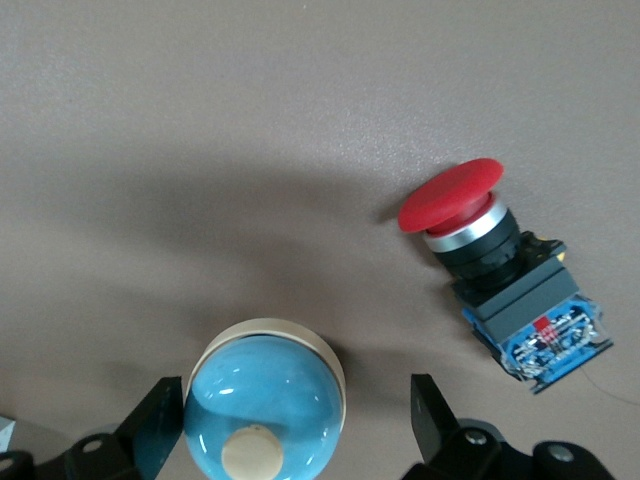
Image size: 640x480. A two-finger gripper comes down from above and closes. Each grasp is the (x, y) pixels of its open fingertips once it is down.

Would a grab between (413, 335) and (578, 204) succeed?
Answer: Yes

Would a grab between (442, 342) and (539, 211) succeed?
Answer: Yes

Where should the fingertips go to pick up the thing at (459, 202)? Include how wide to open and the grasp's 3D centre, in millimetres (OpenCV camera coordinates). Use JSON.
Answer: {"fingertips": [[425, 311], [557, 218]], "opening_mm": 60, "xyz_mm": [64, 9, 146]}

